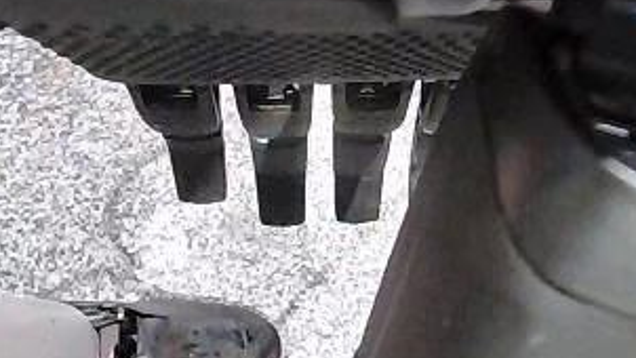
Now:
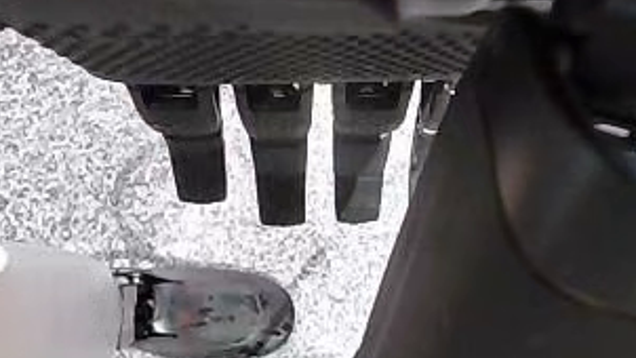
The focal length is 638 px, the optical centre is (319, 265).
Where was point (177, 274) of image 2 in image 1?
[162, 309]
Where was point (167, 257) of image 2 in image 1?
[153, 290]
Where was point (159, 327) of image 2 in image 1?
out of view
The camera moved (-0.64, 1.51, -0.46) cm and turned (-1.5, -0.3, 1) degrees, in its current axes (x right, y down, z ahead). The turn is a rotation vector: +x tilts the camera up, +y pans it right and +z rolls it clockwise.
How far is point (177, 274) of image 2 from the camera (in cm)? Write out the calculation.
Same point in image 1: (162, 309)
Lens distortion: small
With the camera's turn undone = (162, 309) rotated by (1.5, 0.3, -1) degrees = (166, 295)
Parallax in y = 295 - 274 = 21 px
Pixels from centre = 295 - 265 = 30 px
Depth = (focal length * move down - pixels from centre * move ahead) / parallax = (638 * 1.51 - 30 * (-0.46)) / 21 = (963.38 - (-13.8)) / 21 = 977.18 / 21 = 46.5 cm
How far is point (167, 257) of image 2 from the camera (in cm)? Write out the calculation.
Same point in image 1: (153, 290)
Lens distortion: small
With the camera's turn undone = (153, 290) rotated by (1.5, 0.3, -1) degrees = (157, 276)
Parallax in y = 276 - 257 = 19 px
Pixels from centre = 276 - 265 = 11 px
Depth = (focal length * move down - pixels from centre * move ahead) / parallax = (638 * 1.51 - 11 * (-0.46)) / 19 = (963.38 - (-5.06)) / 19 = 968.44 / 19 = 51.0 cm
